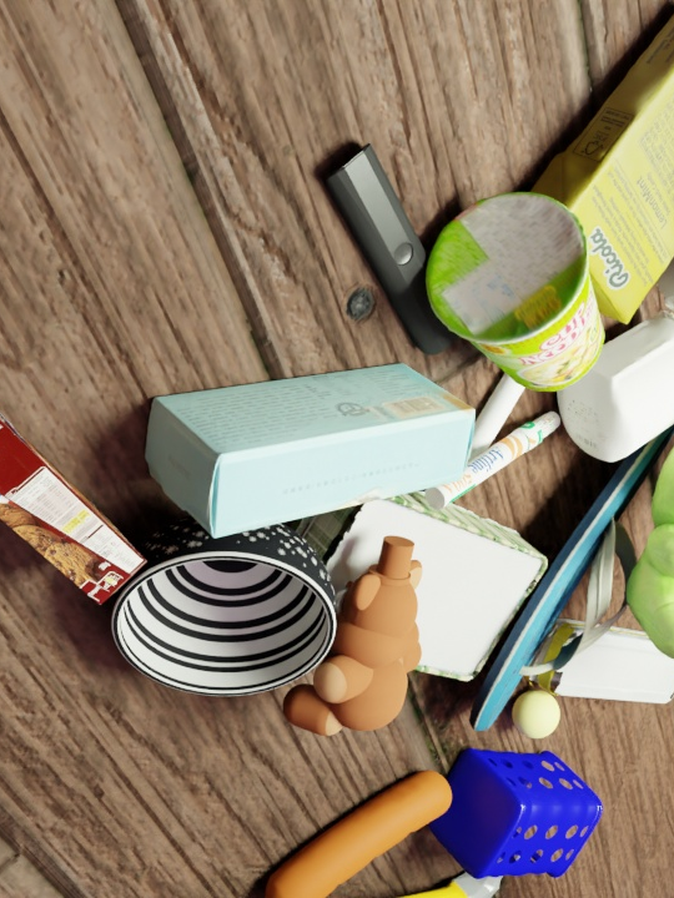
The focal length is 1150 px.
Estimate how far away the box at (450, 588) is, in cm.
77.5
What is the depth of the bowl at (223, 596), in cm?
65.1
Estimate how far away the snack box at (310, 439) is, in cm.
65.0
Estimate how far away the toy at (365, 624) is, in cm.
69.6
